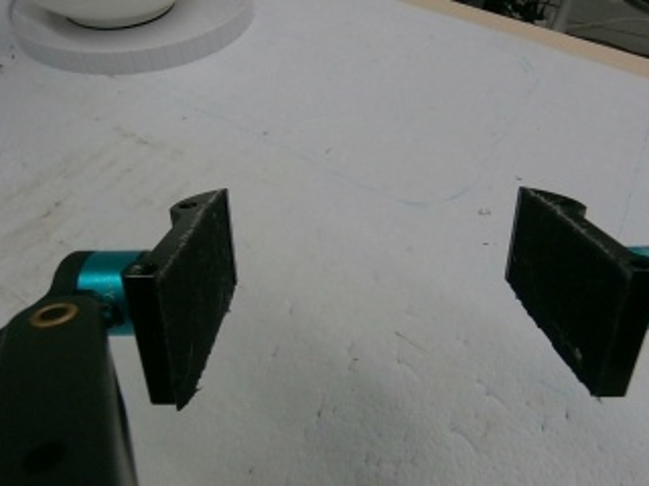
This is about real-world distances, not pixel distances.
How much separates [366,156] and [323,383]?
0.125 meters

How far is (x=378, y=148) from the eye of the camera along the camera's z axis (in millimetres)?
239

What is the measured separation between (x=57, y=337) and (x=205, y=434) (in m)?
0.095

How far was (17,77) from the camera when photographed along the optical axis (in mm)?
279

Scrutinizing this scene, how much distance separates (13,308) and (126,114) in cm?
12.9

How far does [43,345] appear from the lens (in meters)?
0.064

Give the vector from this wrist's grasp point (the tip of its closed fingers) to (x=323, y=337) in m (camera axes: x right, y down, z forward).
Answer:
(-0.012, 0.030, 0.057)

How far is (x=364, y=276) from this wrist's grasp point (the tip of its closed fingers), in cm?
7.5

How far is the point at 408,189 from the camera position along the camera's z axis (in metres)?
0.220

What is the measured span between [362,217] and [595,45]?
0.245 meters

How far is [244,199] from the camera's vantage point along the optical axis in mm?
214

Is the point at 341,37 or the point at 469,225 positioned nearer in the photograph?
the point at 469,225

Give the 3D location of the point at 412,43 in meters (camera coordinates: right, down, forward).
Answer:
(0.063, -0.142, 0.311)

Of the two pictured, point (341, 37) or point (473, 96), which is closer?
point (473, 96)

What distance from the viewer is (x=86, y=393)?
0.182 feet

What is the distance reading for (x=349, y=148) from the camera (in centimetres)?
23.8

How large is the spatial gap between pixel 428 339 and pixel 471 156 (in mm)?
114

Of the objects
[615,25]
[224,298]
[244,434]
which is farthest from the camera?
[615,25]

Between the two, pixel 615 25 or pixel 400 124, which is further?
pixel 615 25

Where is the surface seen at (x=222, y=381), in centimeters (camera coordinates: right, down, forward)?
(-3.6, 5.0, 15.8)

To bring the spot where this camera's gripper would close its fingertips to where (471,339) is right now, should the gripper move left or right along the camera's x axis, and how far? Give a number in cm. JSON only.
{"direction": "right", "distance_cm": 4.5}

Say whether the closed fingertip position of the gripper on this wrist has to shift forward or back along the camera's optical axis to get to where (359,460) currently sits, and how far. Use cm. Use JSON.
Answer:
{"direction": "forward", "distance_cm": 2.9}

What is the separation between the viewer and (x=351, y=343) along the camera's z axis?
167mm

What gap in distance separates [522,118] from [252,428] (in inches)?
8.84

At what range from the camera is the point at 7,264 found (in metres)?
0.189

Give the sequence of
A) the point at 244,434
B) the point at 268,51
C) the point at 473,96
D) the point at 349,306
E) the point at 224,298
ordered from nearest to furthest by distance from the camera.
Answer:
the point at 224,298, the point at 244,434, the point at 349,306, the point at 473,96, the point at 268,51

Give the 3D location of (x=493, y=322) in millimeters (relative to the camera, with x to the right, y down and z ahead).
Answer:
(67, 32, 173)
